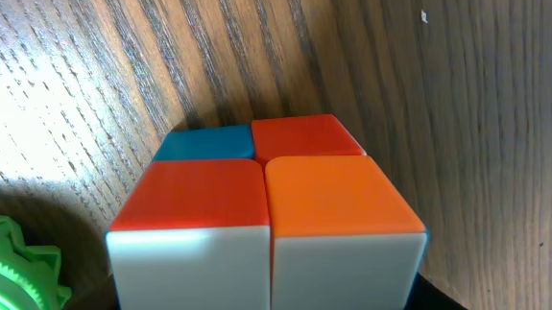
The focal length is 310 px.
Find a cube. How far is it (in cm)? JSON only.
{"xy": [350, 231], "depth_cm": 5.2}
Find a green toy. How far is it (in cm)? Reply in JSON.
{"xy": [5, 271], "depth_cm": 7.6}
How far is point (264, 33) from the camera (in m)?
0.090
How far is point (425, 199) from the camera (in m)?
0.123
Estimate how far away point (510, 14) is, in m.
0.106
